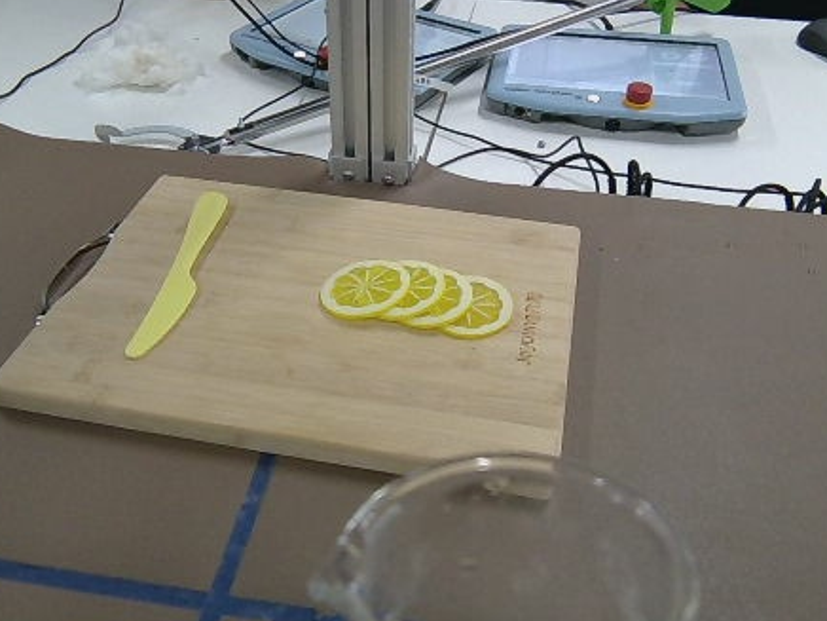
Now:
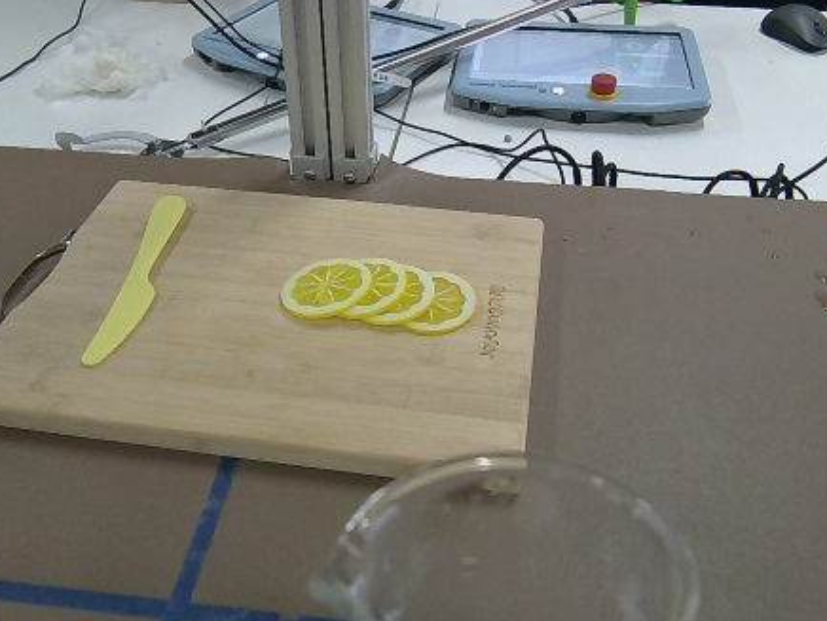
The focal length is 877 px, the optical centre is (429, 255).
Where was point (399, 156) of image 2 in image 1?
[433, 158]
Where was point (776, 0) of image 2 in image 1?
[813, 14]
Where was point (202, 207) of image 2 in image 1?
[242, 205]
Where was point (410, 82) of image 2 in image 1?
[447, 85]
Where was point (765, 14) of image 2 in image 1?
[802, 27]
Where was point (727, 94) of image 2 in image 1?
[762, 106]
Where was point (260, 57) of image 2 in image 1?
[297, 56]
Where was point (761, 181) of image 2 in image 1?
[797, 195]
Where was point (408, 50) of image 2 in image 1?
[445, 53]
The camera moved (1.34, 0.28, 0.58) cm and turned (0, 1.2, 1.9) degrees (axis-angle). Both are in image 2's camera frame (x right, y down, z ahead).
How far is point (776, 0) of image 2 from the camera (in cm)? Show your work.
In image 1: (813, 14)
Lens distortion: small
Corrected for the turn = (813, 14) rotated by (0, -1.2, -1.9) degrees = (783, 4)
Shift in x = 783 - 776 = 7 px, too small to triangulate
Depth by eye ~ 149.8 cm
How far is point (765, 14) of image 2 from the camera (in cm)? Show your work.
In image 1: (802, 27)
Lens distortion: small
Corrected for the turn = (802, 27) rotated by (0, -1.2, -1.9) degrees = (773, 17)
Shift in x = 773 - 765 = 8 px, too small to triangulate
Depth by eye ~ 127.5 cm
